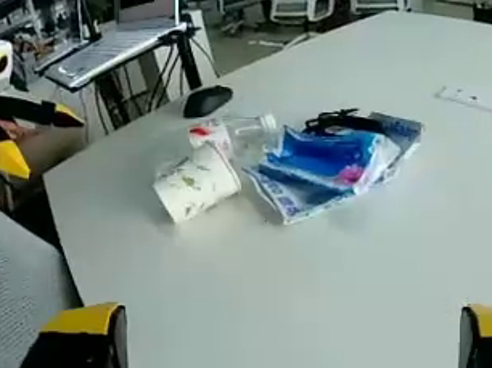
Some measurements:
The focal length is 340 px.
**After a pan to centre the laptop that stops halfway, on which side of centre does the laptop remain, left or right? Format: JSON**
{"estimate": "left"}

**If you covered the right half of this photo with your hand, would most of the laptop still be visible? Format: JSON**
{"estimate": "yes"}

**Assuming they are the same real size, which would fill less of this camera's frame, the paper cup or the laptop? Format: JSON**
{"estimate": "the laptop"}

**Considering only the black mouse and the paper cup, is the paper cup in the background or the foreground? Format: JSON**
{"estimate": "the foreground"}

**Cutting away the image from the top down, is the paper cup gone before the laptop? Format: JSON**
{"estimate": "no"}

